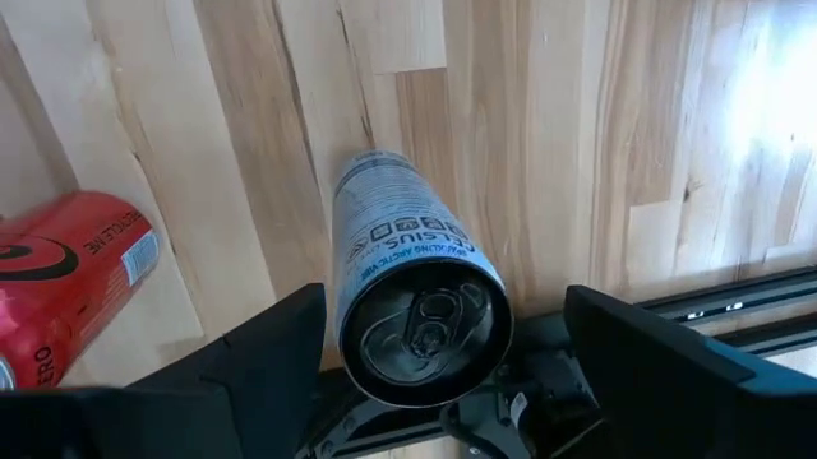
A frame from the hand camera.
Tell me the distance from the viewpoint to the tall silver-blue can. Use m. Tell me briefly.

I'd say 0.12 meters.

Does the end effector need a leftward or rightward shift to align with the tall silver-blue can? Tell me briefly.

I'd say left.

